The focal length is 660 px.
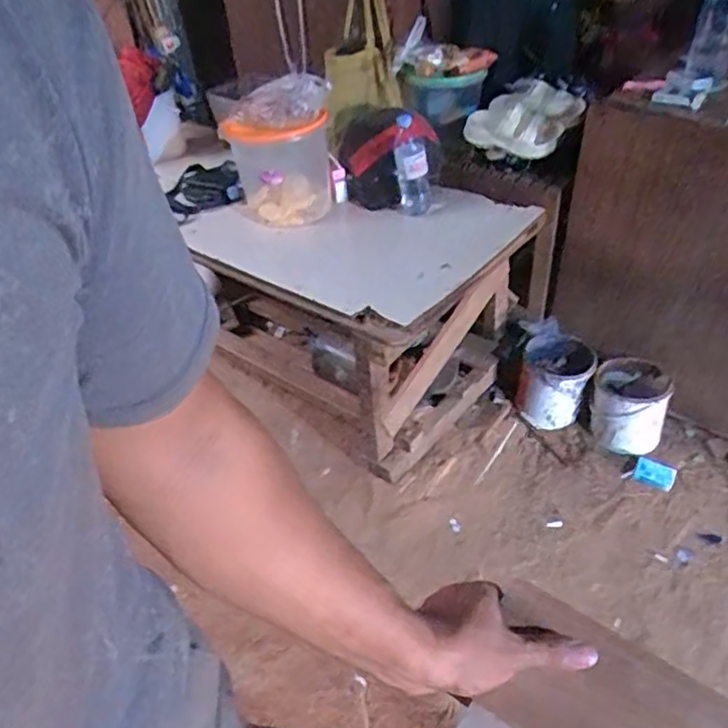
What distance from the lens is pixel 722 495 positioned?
1.526 meters

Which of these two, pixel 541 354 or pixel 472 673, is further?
pixel 541 354

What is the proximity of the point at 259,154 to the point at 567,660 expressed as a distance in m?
1.310

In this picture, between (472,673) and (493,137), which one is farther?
(493,137)

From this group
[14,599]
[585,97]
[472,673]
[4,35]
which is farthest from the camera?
[585,97]

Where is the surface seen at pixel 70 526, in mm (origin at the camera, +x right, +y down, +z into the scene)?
(-111, 61, 250)

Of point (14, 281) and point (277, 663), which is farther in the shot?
point (277, 663)

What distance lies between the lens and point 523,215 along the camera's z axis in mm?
1467

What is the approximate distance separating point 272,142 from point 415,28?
1.406ft

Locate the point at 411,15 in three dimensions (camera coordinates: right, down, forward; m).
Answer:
(0.113, -0.838, 1.592)

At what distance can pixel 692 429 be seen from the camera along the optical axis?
1660mm

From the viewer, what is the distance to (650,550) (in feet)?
4.917

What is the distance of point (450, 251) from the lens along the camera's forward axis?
1474mm

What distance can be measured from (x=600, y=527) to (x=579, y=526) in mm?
49

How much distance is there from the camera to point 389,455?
161.2 centimetres

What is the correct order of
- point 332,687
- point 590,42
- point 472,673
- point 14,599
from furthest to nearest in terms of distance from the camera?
point 590,42 → point 332,687 → point 472,673 → point 14,599

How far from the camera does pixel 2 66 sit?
19.4 centimetres

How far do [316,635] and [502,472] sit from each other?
129.3 centimetres

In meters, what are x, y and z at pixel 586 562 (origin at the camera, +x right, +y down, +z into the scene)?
(0.506, 0.450, 1.502)

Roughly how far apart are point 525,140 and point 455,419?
712 millimetres

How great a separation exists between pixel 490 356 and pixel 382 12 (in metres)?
0.901

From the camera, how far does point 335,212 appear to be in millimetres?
1663

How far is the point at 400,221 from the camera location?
5.304 feet
